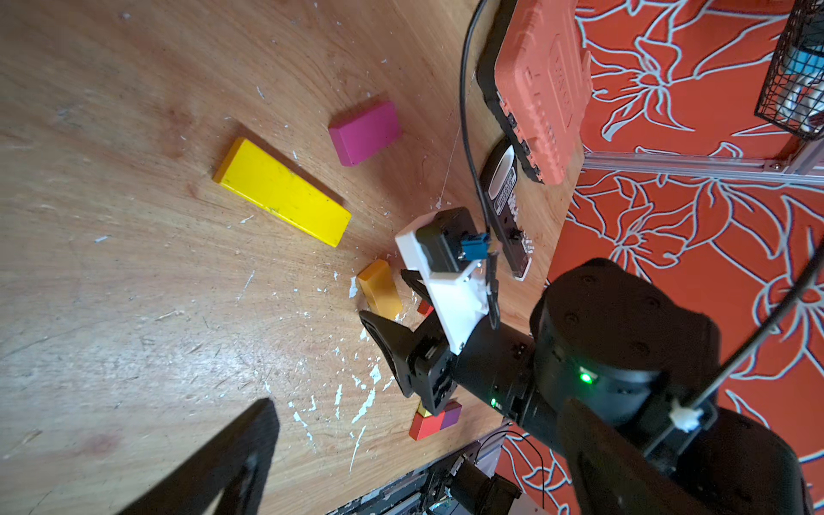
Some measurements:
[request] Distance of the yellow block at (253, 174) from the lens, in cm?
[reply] About 17.6 cm
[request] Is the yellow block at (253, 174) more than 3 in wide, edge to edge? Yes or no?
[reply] No
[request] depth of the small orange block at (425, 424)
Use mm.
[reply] About 405 mm
